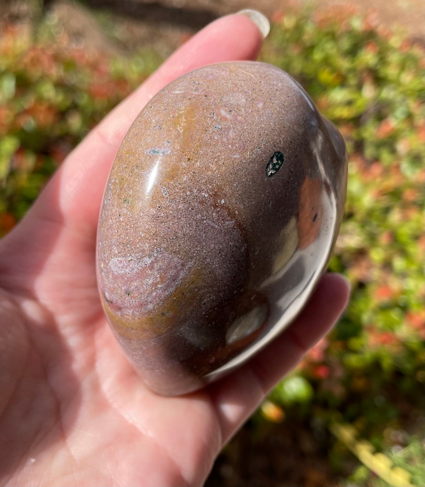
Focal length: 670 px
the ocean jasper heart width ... 6 cm
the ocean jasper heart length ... 8 cm
